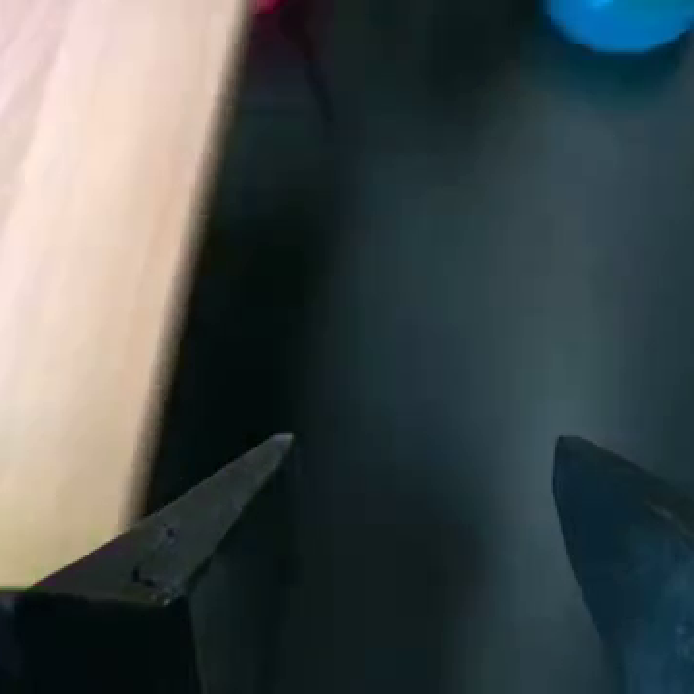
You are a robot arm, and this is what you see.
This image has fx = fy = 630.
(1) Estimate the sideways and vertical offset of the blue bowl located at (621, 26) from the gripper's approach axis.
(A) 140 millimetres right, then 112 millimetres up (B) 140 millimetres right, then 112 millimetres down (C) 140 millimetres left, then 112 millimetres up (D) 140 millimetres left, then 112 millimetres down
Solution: (A)
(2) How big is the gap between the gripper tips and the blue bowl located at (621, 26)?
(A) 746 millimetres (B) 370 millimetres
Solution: (B)
